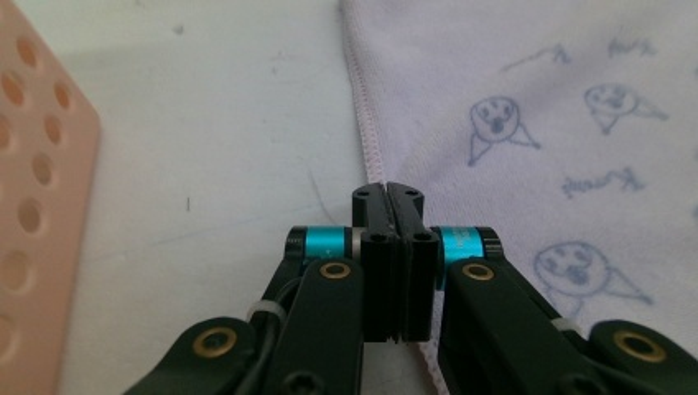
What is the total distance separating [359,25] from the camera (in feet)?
0.572

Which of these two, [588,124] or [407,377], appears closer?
[407,377]

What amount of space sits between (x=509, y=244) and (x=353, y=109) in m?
0.077

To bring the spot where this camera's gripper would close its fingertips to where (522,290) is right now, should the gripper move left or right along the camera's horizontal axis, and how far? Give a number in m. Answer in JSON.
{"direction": "right", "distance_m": 0.022}

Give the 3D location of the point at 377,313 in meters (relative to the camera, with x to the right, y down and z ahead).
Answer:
(0.006, 0.026, 0.079)

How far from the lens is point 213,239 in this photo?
114 millimetres

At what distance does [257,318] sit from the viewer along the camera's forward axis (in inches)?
2.53

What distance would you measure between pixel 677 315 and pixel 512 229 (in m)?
0.050

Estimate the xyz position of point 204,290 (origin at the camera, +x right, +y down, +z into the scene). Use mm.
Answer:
(-43, 28, 106)

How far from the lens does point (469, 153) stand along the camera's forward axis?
13.3 cm

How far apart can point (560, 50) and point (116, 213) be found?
198mm

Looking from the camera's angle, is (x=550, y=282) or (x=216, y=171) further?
(x=216, y=171)

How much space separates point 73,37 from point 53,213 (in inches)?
4.60

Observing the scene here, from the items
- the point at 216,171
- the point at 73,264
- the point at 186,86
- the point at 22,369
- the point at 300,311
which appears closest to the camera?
the point at 300,311

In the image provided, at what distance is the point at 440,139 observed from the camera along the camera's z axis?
0.137m

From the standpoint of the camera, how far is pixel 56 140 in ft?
0.356

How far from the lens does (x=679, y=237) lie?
0.380 feet

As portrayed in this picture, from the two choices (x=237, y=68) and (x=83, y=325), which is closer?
(x=83, y=325)

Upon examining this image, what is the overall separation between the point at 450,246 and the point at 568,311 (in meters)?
0.052

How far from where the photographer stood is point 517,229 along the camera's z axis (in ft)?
0.384

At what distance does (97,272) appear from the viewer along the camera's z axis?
0.355 ft

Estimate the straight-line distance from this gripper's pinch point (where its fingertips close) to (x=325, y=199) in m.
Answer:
0.021

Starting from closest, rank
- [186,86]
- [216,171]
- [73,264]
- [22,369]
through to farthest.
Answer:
[22,369]
[73,264]
[216,171]
[186,86]

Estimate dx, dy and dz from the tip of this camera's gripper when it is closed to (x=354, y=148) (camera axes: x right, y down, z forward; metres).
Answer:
(-0.008, -0.026, 0.021)

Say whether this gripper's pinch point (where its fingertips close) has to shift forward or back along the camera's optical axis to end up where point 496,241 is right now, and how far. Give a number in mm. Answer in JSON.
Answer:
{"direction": "back", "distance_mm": 33}

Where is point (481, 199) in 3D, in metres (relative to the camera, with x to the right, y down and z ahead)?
(0.039, 0.001, 0.105)

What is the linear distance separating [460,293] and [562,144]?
100 millimetres
